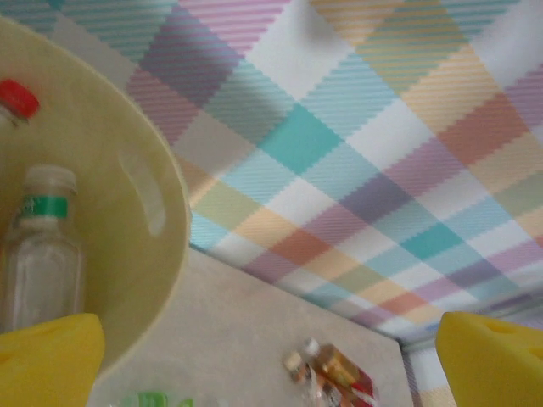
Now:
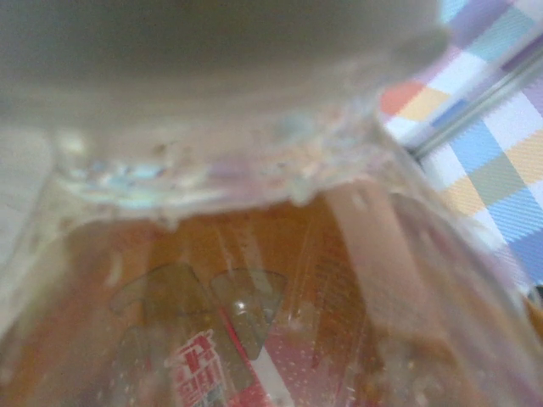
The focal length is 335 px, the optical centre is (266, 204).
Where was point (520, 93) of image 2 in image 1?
hidden
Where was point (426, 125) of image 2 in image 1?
[420, 328]
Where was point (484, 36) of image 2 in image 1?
[480, 285]
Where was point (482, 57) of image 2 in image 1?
[476, 296]
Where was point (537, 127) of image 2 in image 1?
hidden
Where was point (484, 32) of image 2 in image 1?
[480, 283]
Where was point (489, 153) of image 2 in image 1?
hidden
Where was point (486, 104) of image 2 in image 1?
hidden
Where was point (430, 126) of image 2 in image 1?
[424, 329]
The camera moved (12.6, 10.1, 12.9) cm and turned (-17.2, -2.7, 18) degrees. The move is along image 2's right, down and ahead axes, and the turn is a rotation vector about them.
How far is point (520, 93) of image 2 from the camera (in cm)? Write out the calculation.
Same point in image 1: hidden, so can't triangulate
Depth by eye ≈ 68.5 cm
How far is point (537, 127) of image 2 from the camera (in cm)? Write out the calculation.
Same point in image 1: hidden, so can't triangulate
Depth by eye ≈ 65.8 cm
